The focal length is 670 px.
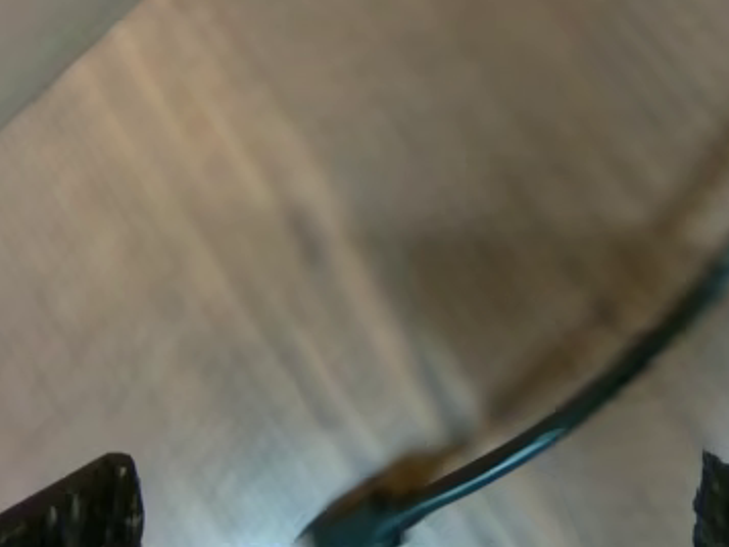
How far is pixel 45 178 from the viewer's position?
0.179 m

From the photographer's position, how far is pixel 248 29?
159 millimetres

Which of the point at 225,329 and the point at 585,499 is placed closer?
the point at 585,499

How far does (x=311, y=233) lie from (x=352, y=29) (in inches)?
1.85

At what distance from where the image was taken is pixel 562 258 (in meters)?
0.134

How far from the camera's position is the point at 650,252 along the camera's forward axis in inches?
5.04

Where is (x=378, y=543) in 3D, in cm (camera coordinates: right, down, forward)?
(0.3, 5.9, 14.6)

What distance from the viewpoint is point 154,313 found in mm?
168

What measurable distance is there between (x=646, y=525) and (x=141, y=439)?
11.9cm

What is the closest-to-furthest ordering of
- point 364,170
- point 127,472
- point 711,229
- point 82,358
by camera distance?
point 127,472 < point 711,229 < point 364,170 < point 82,358

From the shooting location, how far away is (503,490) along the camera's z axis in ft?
0.455

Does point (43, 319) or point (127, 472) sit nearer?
point (127, 472)

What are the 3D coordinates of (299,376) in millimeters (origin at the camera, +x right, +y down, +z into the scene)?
(-15, 24, 155)

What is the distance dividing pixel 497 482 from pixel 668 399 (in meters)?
0.039

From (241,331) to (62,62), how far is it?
8.6 cm

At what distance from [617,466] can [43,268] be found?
14.8cm

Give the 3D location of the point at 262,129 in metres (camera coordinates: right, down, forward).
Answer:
(-0.023, -0.034, 0.157)

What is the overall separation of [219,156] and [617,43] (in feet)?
0.306

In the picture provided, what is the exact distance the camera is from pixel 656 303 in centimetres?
12.8

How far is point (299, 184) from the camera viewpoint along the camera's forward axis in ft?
0.506

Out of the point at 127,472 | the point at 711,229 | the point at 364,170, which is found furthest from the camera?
the point at 364,170

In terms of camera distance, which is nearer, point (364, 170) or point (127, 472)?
point (127, 472)

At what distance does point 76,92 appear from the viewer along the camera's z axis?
6.92 inches
